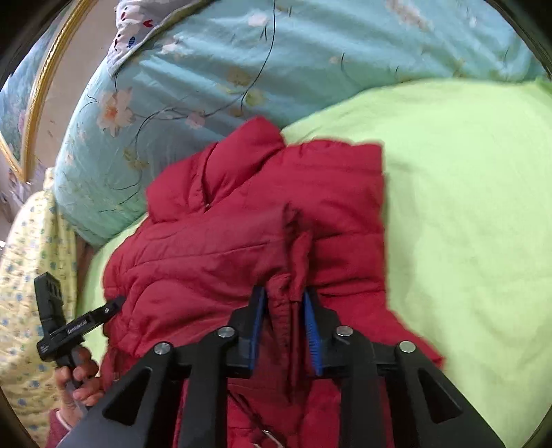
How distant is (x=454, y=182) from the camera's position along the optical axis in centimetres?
14.3

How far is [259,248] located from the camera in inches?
4.81

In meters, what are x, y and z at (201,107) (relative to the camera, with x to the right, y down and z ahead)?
(-0.127, -0.208, 0.281)

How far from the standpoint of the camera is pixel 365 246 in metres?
0.134

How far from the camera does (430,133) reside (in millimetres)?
177

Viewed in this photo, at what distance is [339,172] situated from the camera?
14.9 cm

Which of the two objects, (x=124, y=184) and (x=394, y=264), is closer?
(x=394, y=264)

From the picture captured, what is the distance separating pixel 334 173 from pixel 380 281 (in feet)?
0.276

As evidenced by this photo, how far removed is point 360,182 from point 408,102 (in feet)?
0.661

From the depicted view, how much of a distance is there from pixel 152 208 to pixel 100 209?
31.8 cm

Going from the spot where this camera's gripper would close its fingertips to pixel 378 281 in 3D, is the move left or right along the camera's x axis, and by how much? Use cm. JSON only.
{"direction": "right", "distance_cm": 6.5}

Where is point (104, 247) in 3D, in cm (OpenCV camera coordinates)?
(-62.2, 4.0, 56.5)

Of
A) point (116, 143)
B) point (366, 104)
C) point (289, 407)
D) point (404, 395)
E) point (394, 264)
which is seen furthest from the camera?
point (116, 143)

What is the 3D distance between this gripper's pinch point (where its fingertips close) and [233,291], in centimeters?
3.0

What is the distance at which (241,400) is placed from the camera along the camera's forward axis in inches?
4.28

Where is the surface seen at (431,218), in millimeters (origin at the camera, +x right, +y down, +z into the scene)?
(128, -15, 146)

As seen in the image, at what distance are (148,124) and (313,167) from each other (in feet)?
1.074

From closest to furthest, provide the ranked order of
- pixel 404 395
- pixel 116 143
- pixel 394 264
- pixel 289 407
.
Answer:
1. pixel 404 395
2. pixel 289 407
3. pixel 394 264
4. pixel 116 143

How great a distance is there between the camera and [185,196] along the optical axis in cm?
29.7

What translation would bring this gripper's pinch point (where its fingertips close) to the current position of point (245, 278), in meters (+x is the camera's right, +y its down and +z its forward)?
(-0.022, -0.011, -0.004)

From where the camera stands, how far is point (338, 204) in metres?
0.137

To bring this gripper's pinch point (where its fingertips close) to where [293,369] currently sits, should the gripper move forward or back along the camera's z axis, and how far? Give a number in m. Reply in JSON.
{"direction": "back", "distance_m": 0.028}

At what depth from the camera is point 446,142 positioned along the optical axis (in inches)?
6.37

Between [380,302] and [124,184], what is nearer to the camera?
[380,302]

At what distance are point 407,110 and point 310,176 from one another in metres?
0.198
